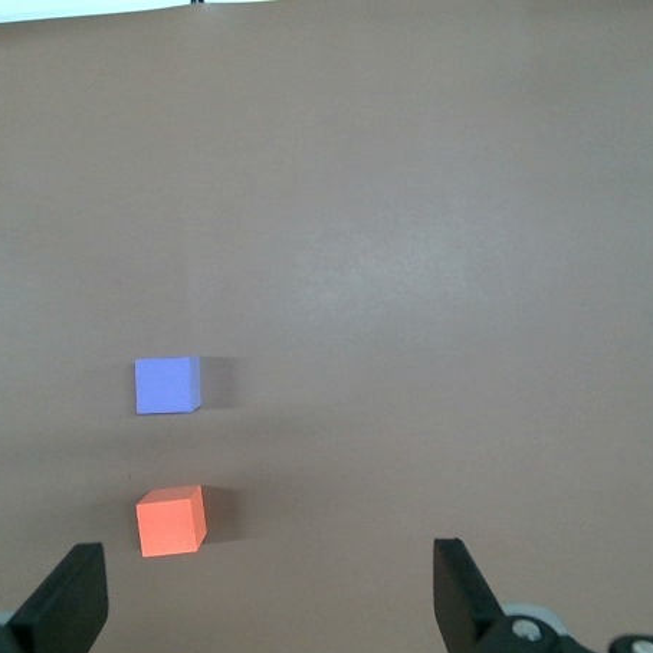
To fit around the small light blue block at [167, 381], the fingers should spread 6.9 centimeters.
